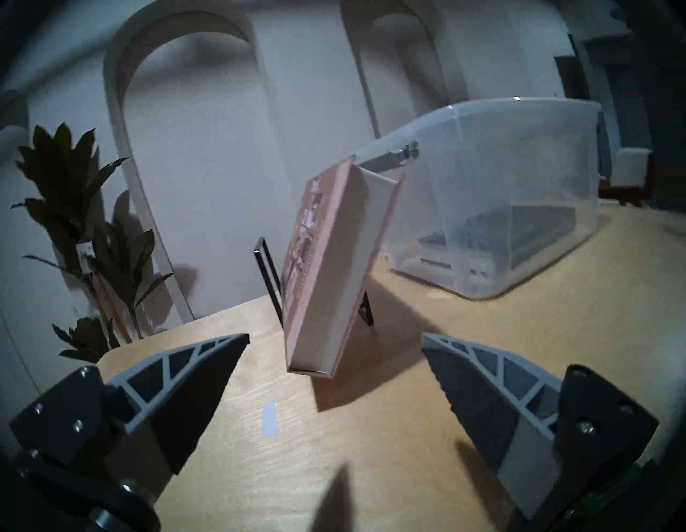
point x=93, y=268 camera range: 0.91 m.
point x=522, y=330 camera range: 0.25 m.
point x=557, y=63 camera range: 2.13 m.
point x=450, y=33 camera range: 1.47 m.
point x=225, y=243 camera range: 1.44 m.
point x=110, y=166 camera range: 0.89 m.
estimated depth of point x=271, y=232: 1.51 m.
